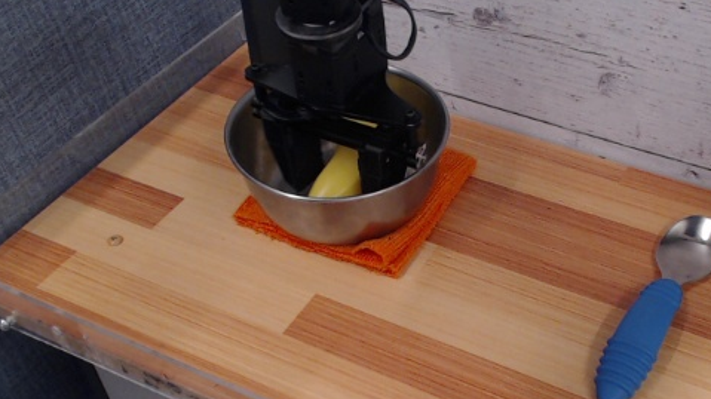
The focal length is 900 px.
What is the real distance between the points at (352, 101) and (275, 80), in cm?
4.5
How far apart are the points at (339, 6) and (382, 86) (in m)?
0.059
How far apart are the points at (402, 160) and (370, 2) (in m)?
0.079
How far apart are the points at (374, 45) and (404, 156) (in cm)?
5.7
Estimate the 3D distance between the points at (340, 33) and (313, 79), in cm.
3.4
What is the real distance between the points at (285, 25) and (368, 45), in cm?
4.7
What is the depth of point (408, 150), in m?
0.451
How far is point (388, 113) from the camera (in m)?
0.442
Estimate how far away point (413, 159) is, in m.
0.453
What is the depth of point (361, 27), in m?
0.434
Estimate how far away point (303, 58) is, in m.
0.432
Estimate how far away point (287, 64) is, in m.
0.472
